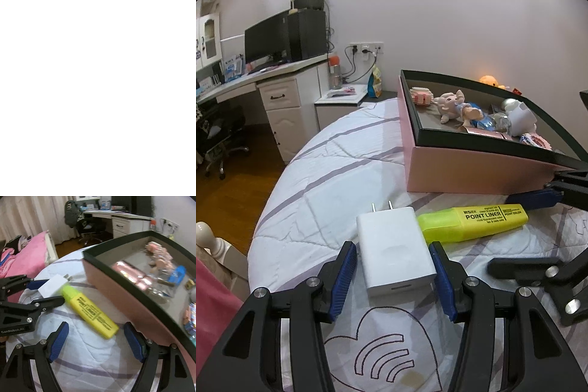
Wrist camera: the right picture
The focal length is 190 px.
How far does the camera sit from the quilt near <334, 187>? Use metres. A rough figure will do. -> 0.15 metres
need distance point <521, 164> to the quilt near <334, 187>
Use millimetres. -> 162 millimetres
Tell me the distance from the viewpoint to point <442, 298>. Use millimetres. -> 80 millimetres
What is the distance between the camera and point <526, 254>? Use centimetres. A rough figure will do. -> 12 centimetres
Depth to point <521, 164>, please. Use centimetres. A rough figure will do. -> 13 centimetres
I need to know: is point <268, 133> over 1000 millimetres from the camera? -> Yes
